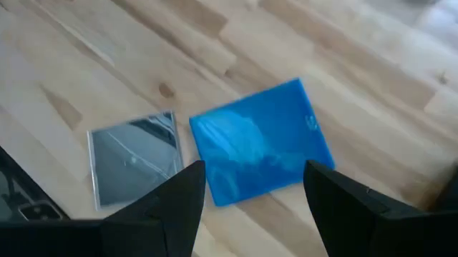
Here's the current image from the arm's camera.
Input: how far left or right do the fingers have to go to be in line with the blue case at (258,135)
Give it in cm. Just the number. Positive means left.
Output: -2.6
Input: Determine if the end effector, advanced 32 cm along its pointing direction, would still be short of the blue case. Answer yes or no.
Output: No.
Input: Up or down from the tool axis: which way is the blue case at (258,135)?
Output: down
